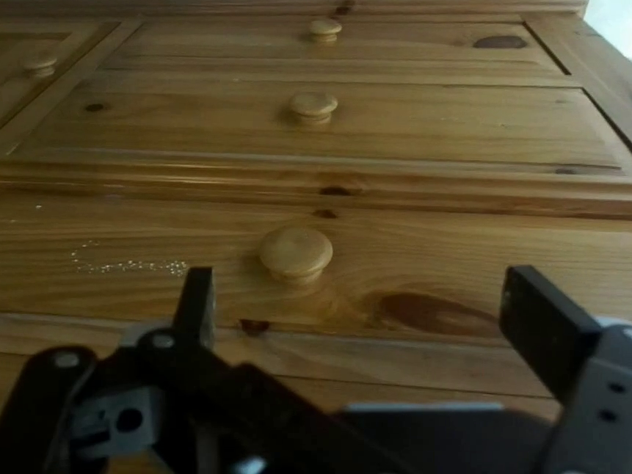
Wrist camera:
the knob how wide About 43 millimeters
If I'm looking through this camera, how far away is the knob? About 324 millimeters
